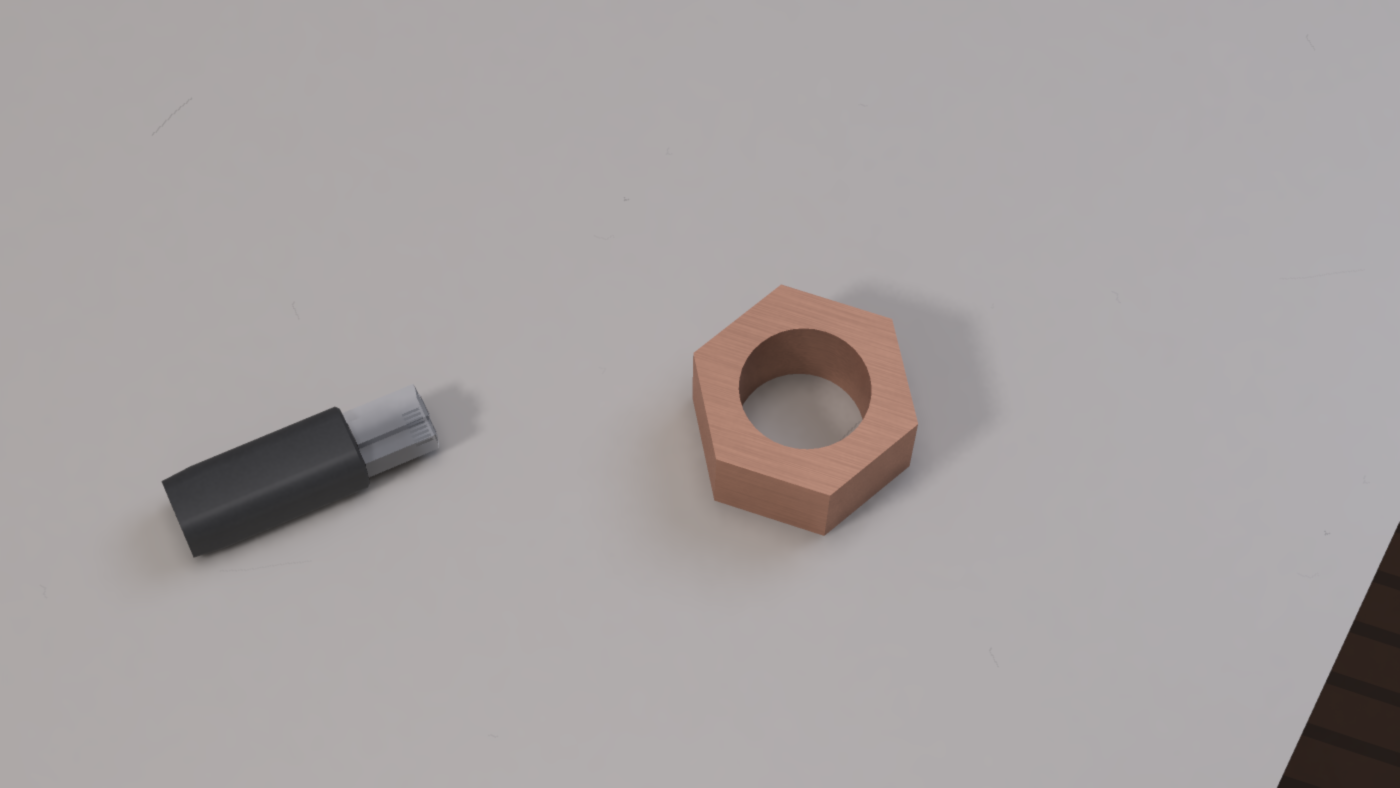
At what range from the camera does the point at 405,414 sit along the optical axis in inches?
21.16

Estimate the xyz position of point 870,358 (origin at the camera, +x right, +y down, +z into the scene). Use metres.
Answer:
(0.032, -0.007, 0.535)

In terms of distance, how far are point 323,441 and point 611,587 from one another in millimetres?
61

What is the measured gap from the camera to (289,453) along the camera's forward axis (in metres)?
0.532

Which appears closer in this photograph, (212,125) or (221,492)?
(221,492)

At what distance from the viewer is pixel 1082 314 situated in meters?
0.562

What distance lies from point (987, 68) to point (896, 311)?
60mm

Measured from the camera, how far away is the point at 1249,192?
0.574 m

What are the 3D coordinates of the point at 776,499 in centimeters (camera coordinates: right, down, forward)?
(1.4, 2.0, 53.3)

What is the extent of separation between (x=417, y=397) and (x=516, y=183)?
5.7 cm

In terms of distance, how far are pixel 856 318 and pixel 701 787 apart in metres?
0.093

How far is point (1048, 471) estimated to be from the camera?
548mm

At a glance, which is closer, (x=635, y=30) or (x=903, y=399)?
(x=903, y=399)

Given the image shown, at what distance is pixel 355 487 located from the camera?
0.538m

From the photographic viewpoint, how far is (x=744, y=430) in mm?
528

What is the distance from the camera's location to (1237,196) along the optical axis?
573mm

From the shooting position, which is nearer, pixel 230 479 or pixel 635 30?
pixel 230 479
